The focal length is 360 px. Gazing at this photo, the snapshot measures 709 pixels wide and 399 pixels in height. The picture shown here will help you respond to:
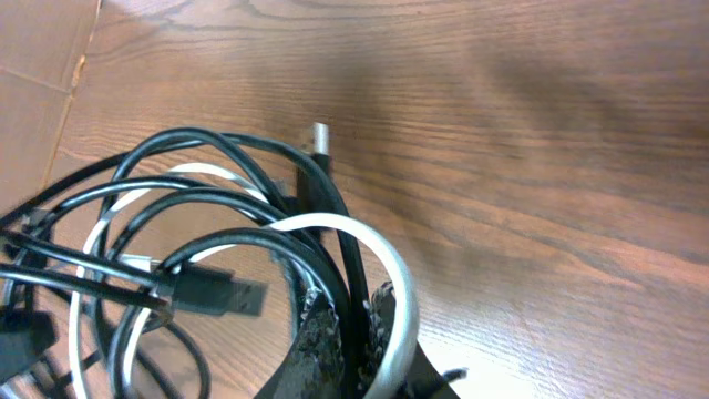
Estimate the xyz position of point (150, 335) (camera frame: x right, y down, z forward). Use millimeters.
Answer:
(-249, 170, 441)

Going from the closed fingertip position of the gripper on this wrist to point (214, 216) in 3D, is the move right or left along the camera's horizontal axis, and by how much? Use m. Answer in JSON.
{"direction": "left", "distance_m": 0.154}

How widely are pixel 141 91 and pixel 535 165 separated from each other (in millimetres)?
597

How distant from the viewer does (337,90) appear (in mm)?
347

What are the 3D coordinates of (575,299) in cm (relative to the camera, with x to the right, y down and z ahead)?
(13.4, 6.1, 21.2)

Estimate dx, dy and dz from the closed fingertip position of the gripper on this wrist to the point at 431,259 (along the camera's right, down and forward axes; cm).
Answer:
(5.9, 1.1, 17.0)

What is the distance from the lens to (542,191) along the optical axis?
233mm

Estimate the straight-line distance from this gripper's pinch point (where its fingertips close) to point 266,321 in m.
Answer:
0.271

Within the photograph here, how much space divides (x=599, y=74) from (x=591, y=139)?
0.140 feet

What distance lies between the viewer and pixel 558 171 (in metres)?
0.230

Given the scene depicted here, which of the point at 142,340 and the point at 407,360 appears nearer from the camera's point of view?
the point at 407,360

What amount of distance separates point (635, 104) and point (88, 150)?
79.0cm

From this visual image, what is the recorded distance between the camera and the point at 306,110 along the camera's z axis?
0.365 m

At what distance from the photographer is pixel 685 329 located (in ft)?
0.605

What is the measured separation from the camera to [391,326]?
0.245 ft

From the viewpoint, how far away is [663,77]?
0.209 metres

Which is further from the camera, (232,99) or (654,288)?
(232,99)

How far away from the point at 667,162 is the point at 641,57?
0.068 meters

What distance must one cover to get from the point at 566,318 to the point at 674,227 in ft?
0.248

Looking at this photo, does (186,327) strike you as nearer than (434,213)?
No

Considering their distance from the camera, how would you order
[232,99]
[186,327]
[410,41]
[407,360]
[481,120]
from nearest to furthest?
[407,360], [481,120], [410,41], [186,327], [232,99]

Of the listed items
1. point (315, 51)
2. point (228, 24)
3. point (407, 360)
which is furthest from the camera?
point (228, 24)

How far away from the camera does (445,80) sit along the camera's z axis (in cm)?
28.6

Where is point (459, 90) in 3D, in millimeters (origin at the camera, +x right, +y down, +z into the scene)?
(84, -83, 278)

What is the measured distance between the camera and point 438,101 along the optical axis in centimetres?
28.6

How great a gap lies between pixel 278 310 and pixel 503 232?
21.1 centimetres

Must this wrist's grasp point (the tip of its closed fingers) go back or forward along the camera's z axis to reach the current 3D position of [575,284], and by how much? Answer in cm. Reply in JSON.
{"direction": "forward", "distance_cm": 11.9}
